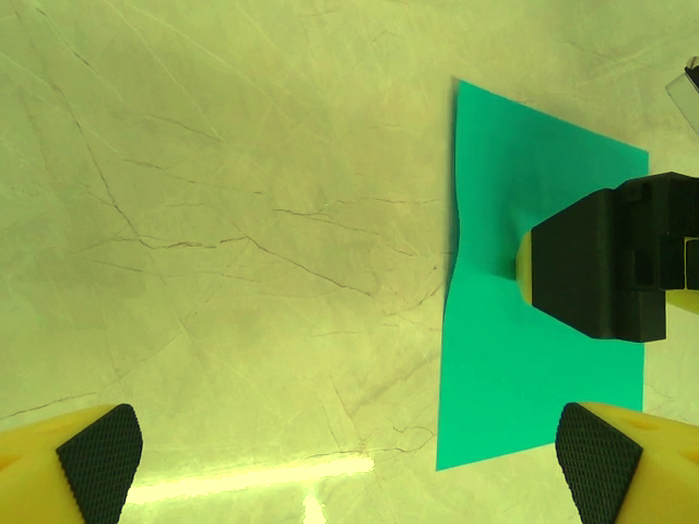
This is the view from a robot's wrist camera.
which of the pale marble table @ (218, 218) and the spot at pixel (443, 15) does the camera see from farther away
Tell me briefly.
The spot at pixel (443, 15) is more distant.

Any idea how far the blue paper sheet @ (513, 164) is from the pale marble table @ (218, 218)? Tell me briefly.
About 16.3cm apart.

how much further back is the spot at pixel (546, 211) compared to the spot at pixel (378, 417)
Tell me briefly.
About 5.8cm further away.

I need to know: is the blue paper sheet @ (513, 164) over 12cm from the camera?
yes

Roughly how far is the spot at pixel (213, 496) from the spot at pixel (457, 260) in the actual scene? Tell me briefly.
Best guess: 14.6cm.

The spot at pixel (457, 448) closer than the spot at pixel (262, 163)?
no

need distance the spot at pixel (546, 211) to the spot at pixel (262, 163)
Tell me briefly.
Straight line: 17.0cm.

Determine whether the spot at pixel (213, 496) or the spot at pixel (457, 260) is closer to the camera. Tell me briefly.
The spot at pixel (213, 496) is nearer.

